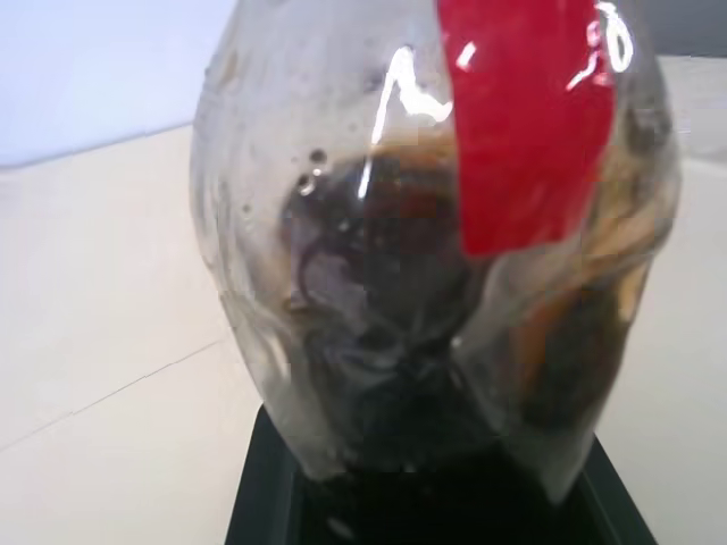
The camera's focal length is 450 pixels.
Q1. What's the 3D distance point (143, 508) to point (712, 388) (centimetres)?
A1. 21.3

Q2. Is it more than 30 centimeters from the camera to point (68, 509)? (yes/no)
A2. no

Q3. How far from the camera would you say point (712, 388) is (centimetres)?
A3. 16.9

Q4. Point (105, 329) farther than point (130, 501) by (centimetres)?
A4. 8.4

